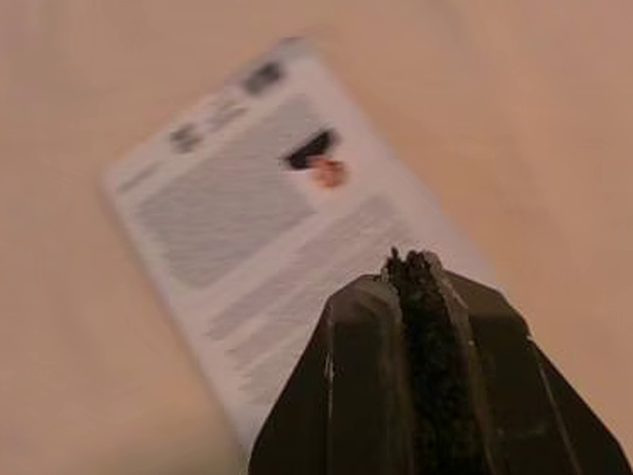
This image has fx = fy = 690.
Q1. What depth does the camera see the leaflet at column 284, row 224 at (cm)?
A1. around 31.5 cm

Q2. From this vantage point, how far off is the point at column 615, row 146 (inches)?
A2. around 12.2 in

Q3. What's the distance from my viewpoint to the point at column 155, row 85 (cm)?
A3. around 36.1 cm

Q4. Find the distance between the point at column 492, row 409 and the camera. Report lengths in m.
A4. around 0.066 m

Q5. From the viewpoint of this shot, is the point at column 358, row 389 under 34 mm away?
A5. no

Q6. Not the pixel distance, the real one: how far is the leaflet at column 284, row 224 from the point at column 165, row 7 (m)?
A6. around 0.155 m

